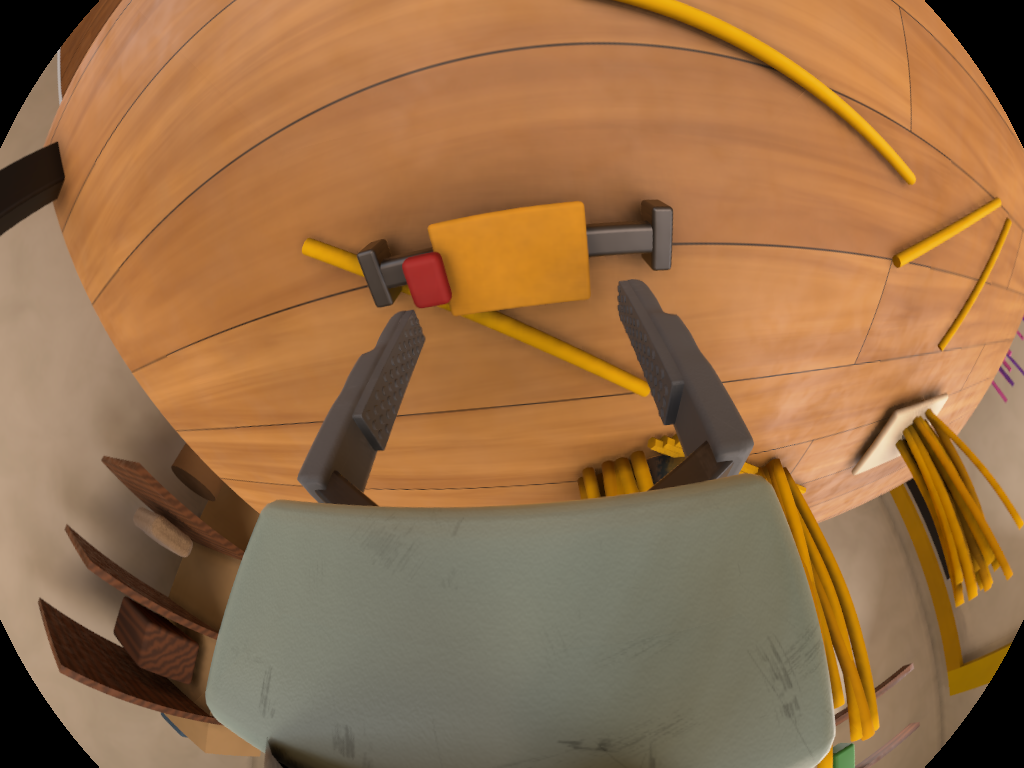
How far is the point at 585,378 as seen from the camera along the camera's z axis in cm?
20.8

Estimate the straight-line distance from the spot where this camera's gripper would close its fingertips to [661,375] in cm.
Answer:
6.8

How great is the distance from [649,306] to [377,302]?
12.0cm

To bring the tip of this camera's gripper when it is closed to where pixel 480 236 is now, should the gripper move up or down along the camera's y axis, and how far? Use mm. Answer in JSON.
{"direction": "up", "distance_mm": 26}

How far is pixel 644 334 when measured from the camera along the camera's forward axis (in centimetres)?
9.5

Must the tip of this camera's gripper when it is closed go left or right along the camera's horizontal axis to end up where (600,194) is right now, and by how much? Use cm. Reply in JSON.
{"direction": "right", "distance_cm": 3.9}

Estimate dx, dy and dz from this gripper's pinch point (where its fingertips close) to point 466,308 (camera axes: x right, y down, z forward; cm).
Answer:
(-2.1, -0.3, 0.9)

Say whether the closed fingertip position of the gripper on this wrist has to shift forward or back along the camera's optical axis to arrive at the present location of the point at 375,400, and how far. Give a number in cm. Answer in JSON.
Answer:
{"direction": "back", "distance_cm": 3.6}

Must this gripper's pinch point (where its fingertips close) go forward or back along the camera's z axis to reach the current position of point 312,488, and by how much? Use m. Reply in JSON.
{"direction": "back", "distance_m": 0.060}

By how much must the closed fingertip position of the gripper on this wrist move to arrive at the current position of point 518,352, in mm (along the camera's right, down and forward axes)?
(2, 11, 65)

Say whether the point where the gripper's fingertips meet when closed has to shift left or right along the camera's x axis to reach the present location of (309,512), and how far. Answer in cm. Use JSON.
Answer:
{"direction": "left", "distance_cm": 3.5}

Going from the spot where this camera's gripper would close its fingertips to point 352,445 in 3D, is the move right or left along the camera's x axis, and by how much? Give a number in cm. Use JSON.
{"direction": "left", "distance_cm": 4.6}

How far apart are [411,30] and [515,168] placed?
8.4 cm

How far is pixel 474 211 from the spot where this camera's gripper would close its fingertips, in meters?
0.056

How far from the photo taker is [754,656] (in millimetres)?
21

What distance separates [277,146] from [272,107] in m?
0.023

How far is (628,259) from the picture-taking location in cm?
15.6

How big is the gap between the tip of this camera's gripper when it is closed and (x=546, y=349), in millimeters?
57

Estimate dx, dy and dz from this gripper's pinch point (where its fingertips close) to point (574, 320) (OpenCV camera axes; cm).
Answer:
(3.2, -0.5, 4.9)

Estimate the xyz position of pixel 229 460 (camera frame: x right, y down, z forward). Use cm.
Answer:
(-34.8, 9.4, 30.9)
